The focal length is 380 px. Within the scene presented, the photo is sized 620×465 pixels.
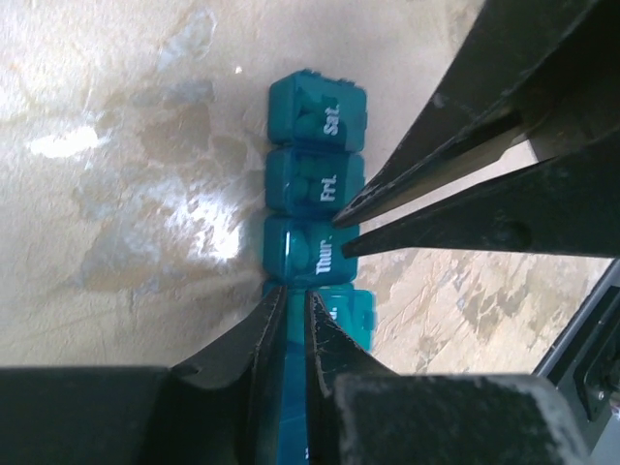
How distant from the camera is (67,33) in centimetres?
12.3

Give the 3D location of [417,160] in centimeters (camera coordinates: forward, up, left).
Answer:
(11.0, 2.2, -2.9)

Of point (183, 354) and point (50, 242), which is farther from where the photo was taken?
point (183, 354)

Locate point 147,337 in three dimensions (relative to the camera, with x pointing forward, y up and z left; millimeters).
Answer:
(147, -40, 66)

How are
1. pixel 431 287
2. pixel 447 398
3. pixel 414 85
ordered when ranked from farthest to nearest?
pixel 431 287 → pixel 414 85 → pixel 447 398

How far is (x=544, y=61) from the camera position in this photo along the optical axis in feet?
0.235

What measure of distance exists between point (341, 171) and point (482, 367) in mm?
210

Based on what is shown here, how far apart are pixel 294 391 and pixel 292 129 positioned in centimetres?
11.0

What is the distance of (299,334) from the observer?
6.36 inches

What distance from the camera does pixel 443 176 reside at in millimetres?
122

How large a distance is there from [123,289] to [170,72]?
0.274ft

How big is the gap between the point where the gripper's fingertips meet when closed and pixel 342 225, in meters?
0.034

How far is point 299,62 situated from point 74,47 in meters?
0.089

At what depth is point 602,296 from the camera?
0.412 metres

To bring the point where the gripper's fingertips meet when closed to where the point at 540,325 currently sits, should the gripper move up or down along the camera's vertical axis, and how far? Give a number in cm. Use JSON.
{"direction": "down", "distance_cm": 5.5}

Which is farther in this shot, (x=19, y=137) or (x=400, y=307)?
(x=400, y=307)

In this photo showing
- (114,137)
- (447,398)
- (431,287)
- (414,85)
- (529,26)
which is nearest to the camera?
(447,398)

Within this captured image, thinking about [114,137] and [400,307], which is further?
[400,307]

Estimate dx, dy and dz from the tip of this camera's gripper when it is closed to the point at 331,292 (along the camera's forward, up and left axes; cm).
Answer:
(1.5, 0.0, -1.5)

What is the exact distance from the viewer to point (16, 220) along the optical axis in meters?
0.121

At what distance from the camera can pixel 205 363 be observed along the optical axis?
0.078 metres

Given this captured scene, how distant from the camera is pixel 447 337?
25.5 cm

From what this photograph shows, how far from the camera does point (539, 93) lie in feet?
0.295

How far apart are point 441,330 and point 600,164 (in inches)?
8.03

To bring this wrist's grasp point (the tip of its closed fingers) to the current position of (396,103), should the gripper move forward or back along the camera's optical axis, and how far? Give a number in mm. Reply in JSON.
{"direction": "forward", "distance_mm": 58}

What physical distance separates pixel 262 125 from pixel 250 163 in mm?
17

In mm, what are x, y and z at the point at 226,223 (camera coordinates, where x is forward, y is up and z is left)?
(160, 5, 38)
